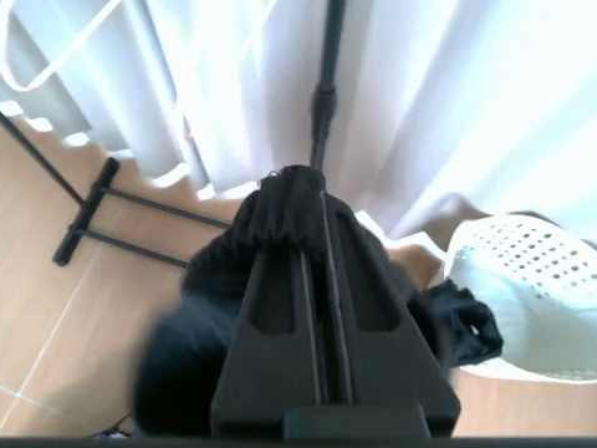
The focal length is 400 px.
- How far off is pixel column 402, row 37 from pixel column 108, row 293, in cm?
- It's about 109.5 centimetres.
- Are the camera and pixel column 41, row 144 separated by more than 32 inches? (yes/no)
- Yes.
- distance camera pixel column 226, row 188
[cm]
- Estimated at 136.4 centimetres.
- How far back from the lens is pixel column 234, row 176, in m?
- Looks like 1.300 metres.
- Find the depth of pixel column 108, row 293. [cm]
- About 126.3 centimetres from the camera.
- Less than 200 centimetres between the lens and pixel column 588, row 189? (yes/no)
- Yes.
